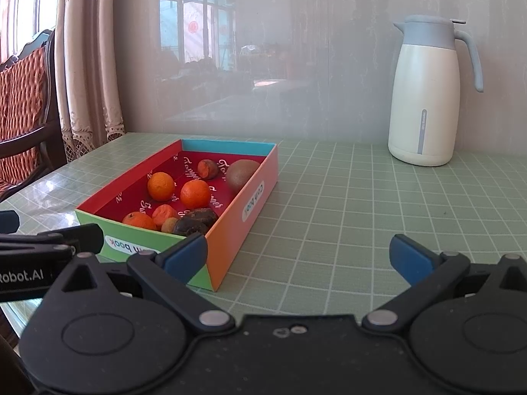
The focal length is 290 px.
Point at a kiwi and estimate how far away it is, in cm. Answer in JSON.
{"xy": [241, 170], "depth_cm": 36.0}
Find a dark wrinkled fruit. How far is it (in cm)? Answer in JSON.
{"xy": [200, 219], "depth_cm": 27.5}
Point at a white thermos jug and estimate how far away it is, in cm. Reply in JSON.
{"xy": [425, 86], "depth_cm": 42.1}
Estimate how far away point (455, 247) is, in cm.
26.6
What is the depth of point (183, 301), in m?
0.06
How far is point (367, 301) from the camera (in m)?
0.21
